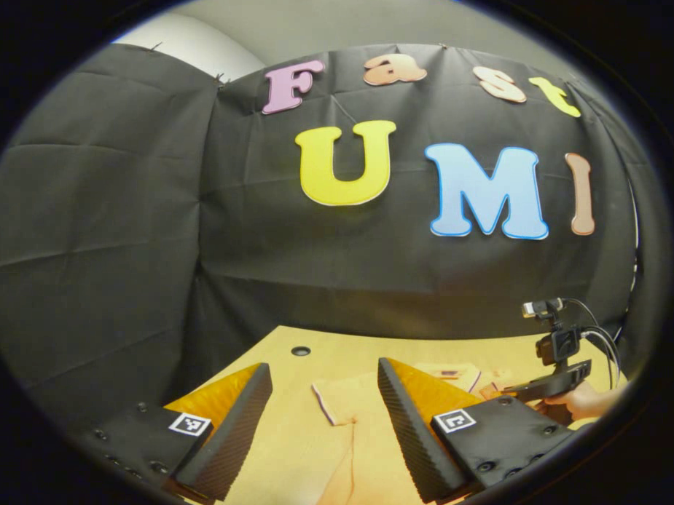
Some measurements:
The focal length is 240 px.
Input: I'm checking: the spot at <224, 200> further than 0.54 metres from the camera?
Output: yes
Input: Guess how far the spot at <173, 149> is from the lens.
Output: ~0.81 metres
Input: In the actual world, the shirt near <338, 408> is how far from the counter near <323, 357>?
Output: ~0.22 metres
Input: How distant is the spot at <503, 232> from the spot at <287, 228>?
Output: ~0.74 metres
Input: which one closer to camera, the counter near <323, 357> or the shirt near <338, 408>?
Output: the shirt
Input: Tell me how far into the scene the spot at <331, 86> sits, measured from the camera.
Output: ~0.79 metres
